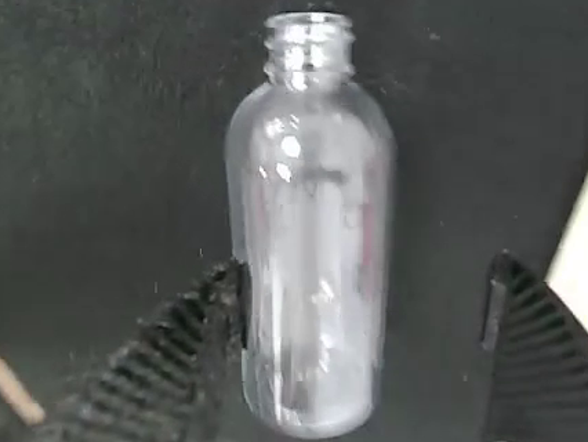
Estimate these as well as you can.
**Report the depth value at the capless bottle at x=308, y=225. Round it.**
The camera is 6 in from the capless bottle at x=308, y=225.

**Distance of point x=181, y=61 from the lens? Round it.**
Its depth is about 7 in.

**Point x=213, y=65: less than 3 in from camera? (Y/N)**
N

